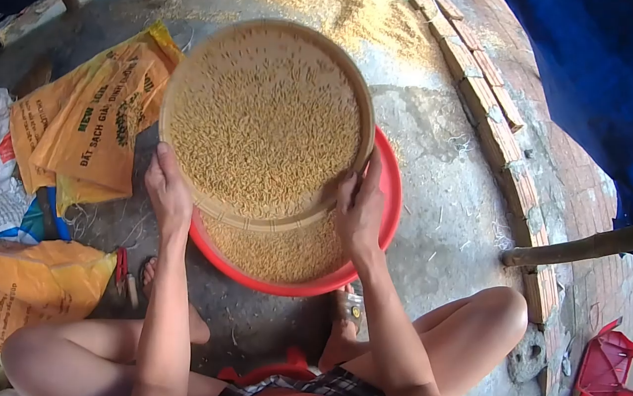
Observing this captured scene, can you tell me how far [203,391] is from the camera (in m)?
0.362

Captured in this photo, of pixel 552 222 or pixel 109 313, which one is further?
pixel 552 222

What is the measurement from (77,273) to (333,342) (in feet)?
1.857

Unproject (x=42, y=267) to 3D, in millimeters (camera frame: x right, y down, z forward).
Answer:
(-493, 124, 375)

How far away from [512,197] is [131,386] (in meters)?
1.056

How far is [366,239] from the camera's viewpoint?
1.234ft

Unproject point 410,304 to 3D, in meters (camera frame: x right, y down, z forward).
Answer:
(0.249, 0.265, 0.724)

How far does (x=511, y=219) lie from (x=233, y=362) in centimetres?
91.0

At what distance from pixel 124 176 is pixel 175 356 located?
488 mm

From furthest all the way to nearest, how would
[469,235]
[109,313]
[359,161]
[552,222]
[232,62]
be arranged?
[552,222] > [469,235] > [109,313] > [359,161] > [232,62]

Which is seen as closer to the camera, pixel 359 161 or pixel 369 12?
pixel 359 161

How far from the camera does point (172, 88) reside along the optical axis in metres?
0.329

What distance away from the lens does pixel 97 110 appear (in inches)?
24.92

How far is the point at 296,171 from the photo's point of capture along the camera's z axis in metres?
0.383

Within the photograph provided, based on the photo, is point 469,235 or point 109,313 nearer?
point 109,313

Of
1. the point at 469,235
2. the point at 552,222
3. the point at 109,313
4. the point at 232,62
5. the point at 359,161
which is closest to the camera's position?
the point at 232,62

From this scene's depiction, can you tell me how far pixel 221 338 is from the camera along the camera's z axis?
61.1 cm

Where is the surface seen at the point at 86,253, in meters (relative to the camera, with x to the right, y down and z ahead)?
(-0.514, 0.124, 0.536)

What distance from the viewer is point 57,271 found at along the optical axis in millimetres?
431

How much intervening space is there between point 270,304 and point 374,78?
0.737m

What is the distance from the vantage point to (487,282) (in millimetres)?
781

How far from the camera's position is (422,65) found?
980 mm

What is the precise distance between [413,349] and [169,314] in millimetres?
316
